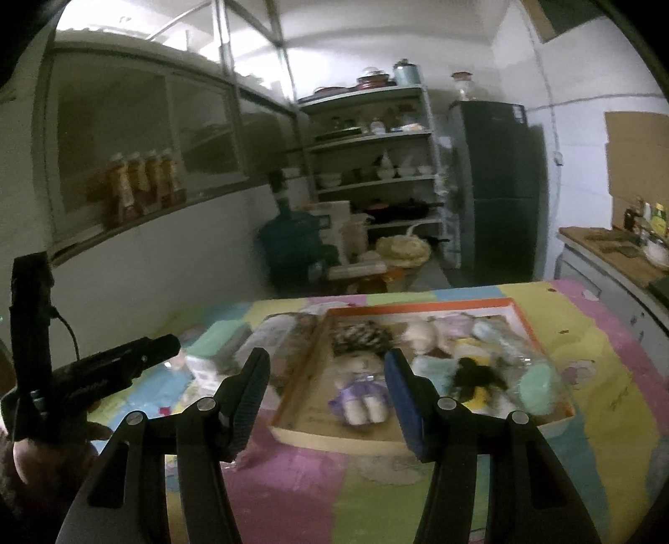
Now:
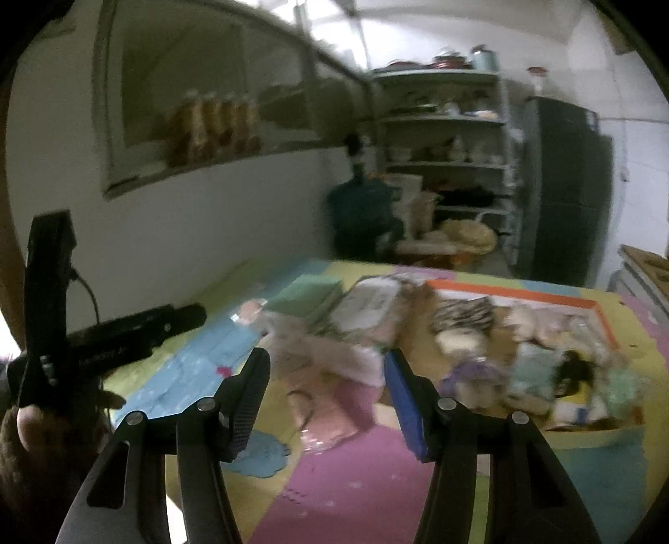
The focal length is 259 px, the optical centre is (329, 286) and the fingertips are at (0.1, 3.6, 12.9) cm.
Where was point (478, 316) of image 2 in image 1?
[365, 339]
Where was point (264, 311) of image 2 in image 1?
[187, 357]
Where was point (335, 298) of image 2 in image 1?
[241, 339]
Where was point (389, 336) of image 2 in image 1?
[282, 368]
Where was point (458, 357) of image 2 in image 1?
[347, 380]
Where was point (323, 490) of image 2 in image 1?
[239, 500]
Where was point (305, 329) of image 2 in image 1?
[216, 369]
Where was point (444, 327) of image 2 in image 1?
[337, 353]
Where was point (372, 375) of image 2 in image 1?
[272, 403]
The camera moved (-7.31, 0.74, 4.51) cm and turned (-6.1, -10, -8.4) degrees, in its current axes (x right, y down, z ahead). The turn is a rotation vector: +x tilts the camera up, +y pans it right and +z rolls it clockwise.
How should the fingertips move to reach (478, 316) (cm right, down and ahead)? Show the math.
Same point in image 1: (365, 339)
Lens distortion: too large to triangulate
Estimated depth ≈ 23.5 cm
Right of the camera ≈ 15.6 cm
Down from the camera ≈ 3.2 cm
From the fingertips = (right, down, depth) - fingertips = (15.6, 3.2, 23.5) - (0.1, 3.6, 12.9) = (15.5, -0.4, 10.6) cm
If I closed now, would that point be between the fingertips? no
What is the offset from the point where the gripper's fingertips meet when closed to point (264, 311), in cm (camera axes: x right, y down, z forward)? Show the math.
Same point in image 1: (187, 357)
Lens distortion: too large to triangulate
Estimated depth ≈ 29.6 cm
Right of the camera = (x - centre x) × depth / focal length = (264 - 329) × 29.6 / 259 = -7.4 cm
Down from the camera = (y - centre y) × depth / focal length = (311 - 286) × 29.6 / 259 = 2.9 cm
From the fingertips = (right, down, depth) - fingertips = (-7.4, 2.9, 29.6) - (0.1, 3.6, 12.9) = (-7.5, -0.7, 16.7) cm
If I closed now, would that point be between the fingertips? no
